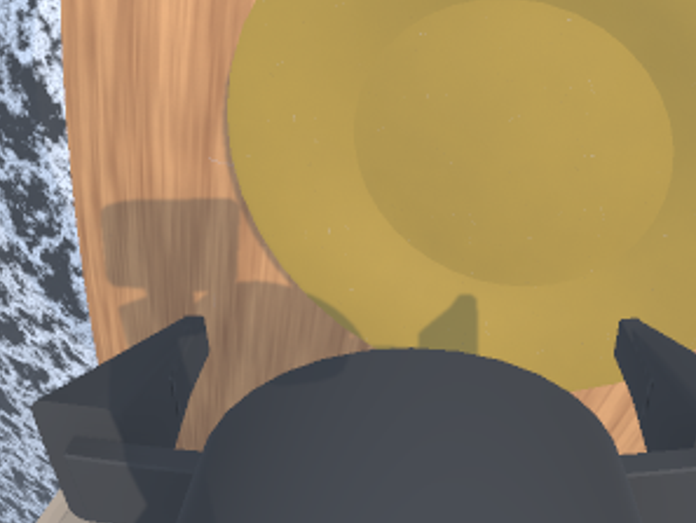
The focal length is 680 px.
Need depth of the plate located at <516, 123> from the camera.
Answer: about 22.7 centimetres
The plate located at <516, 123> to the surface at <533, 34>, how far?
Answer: about 3.3 centimetres
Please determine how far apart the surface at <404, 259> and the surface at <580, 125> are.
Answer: about 9.2 centimetres
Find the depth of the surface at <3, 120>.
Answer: about 126.5 centimetres
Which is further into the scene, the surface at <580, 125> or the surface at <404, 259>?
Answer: the surface at <404, 259>
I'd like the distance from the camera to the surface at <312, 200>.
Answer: about 26.9 centimetres
